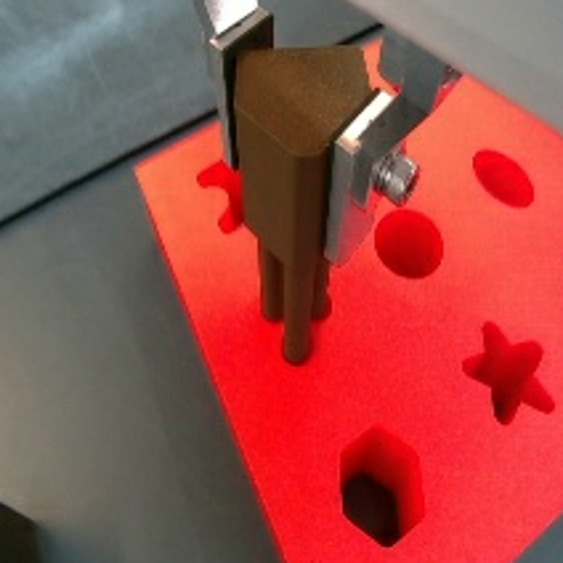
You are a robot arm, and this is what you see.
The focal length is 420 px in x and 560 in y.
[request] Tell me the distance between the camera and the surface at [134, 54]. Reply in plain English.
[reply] That's 31.9 cm.
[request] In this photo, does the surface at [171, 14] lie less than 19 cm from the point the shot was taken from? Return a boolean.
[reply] False
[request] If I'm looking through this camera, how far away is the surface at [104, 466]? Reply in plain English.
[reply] I'd say 22.1 cm.
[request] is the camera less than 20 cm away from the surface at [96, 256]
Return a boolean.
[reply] False
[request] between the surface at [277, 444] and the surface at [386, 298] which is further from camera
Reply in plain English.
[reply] The surface at [386, 298] is further away.
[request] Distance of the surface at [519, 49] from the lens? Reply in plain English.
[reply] That's 6.2 cm.
